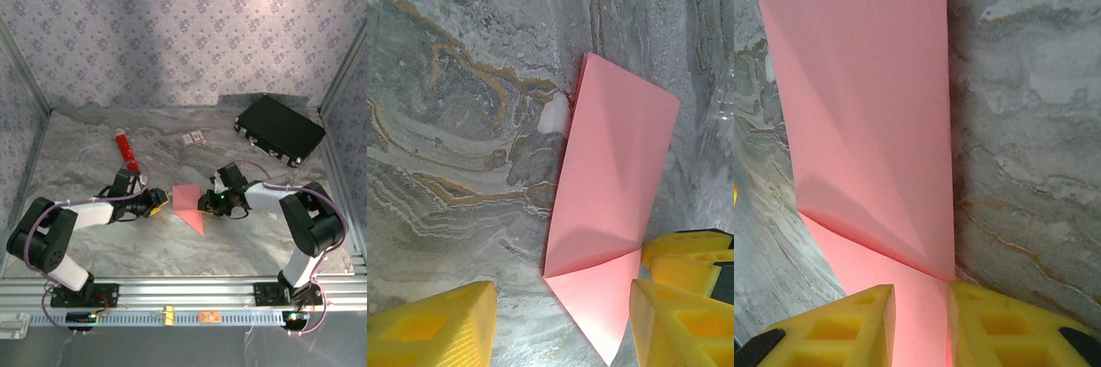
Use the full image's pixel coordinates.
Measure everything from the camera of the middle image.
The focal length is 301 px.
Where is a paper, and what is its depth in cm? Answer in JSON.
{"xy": [614, 168], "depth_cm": 16.2}
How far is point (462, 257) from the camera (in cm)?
10.3
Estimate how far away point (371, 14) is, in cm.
6.8
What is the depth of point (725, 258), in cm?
17.9
